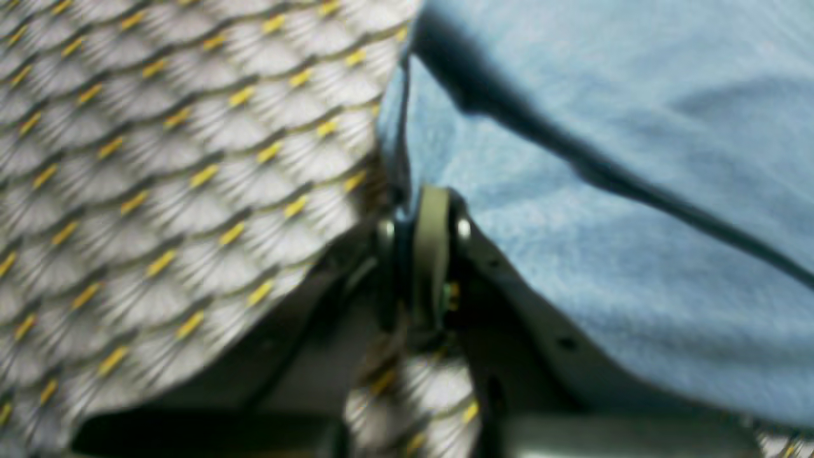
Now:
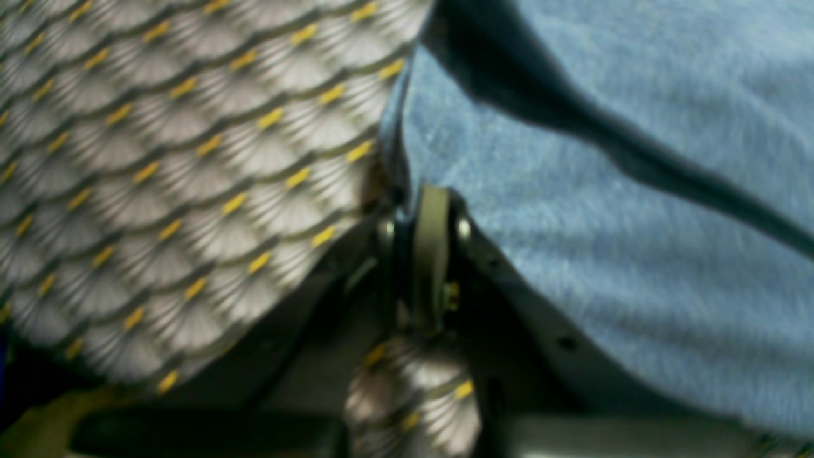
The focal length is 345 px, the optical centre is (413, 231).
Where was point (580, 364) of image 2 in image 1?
on the gripper
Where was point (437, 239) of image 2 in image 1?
moved
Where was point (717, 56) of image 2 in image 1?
hidden
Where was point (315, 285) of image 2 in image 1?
on the gripper
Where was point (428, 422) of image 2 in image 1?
out of view
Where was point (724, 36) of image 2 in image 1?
hidden
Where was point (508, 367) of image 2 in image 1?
on the gripper
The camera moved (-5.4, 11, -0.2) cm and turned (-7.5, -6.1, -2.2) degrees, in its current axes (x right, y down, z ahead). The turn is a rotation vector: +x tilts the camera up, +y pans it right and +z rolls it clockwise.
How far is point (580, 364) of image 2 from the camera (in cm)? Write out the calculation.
In image 1: it moves with the camera, so can't triangulate
Depth by eye ≈ 5.7 cm
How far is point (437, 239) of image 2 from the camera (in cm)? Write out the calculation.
In image 1: it moved, so can't triangulate
Depth by eye ≈ 9.9 cm
